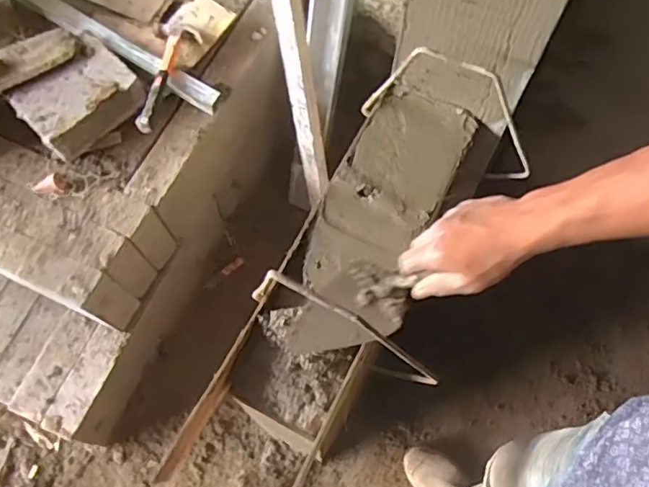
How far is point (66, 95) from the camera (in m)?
1.03
